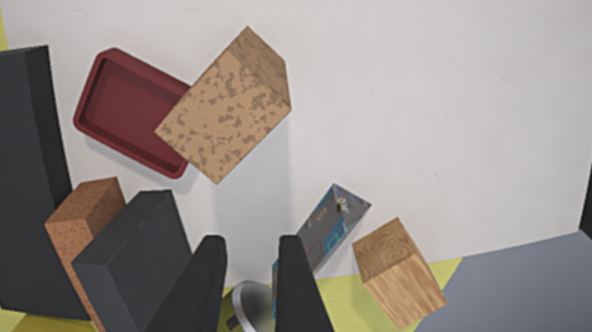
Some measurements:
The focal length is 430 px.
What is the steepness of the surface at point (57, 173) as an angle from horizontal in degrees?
90 deg
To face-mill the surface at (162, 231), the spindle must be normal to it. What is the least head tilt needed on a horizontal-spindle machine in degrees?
13 deg
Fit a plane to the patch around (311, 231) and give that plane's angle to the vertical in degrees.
0 deg
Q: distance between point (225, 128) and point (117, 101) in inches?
6 in
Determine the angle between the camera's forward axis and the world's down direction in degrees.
24 deg
